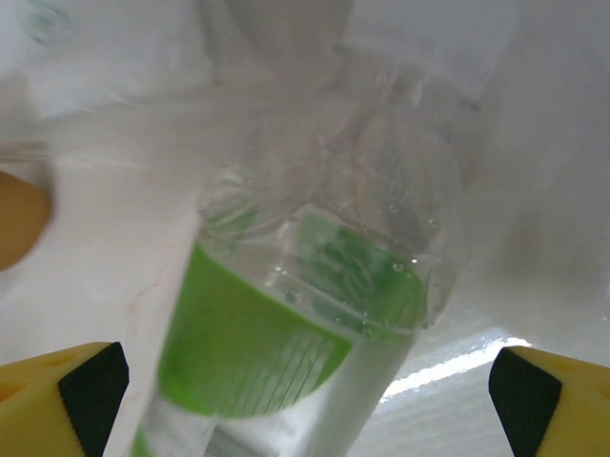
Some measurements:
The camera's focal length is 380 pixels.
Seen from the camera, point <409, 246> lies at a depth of 11.2 cm.
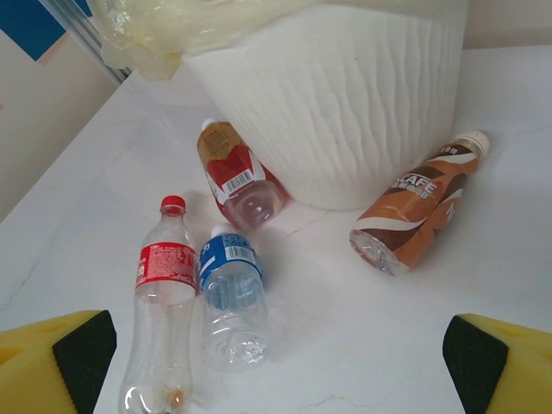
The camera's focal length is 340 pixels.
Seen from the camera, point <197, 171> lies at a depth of 49.9 cm.
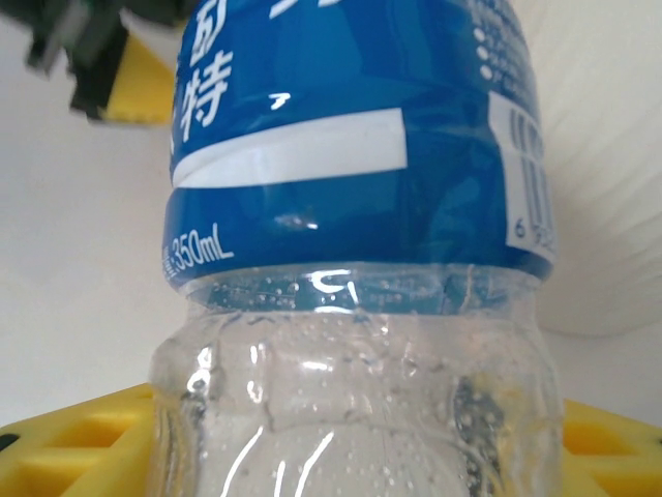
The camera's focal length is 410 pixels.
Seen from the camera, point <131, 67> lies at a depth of 25.0 cm.
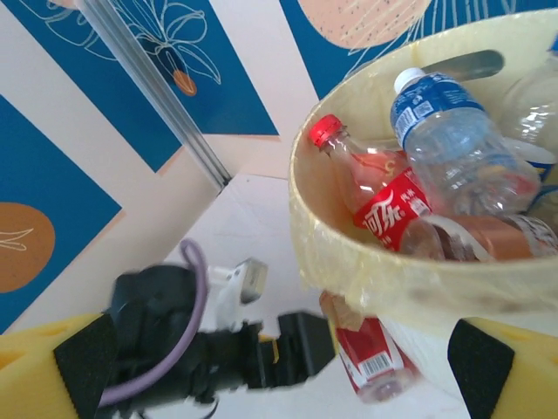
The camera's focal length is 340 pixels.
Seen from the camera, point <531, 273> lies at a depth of 15.0 cm.
